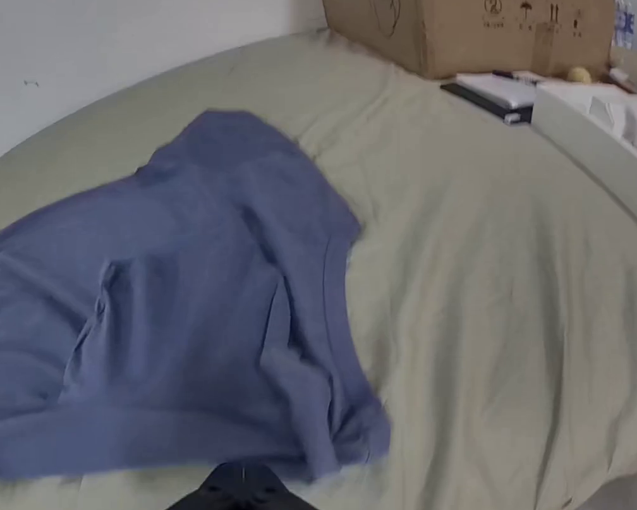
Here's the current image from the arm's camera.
<question>Which lies at the greater depth: point column 304, row 446 or point column 50, row 133?</question>
<answer>point column 50, row 133</answer>
<question>Which of the two, point column 48, row 488 or point column 424, row 97, is further from the camera?</question>
<answer>point column 424, row 97</answer>
<question>So how far away from us is point column 490, row 122 in this picture, in inches? No need to be exact.</question>
<answer>18</answer>
